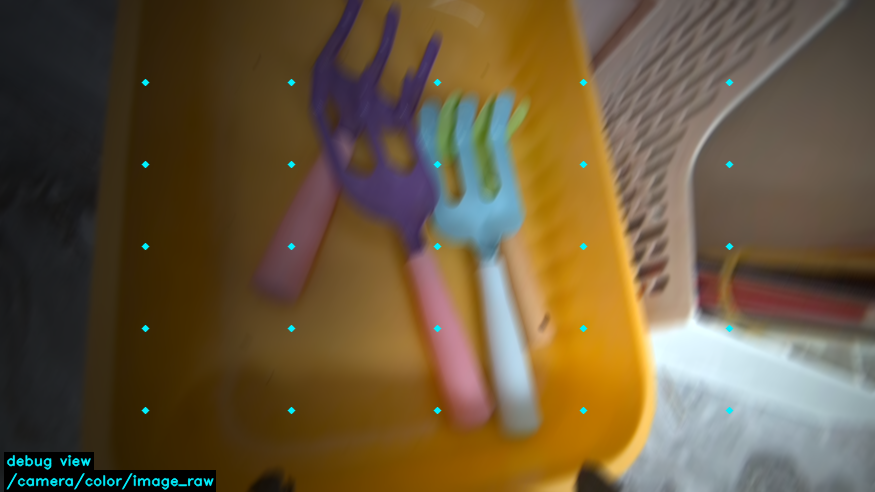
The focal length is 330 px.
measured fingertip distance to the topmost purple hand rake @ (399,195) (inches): 6.2
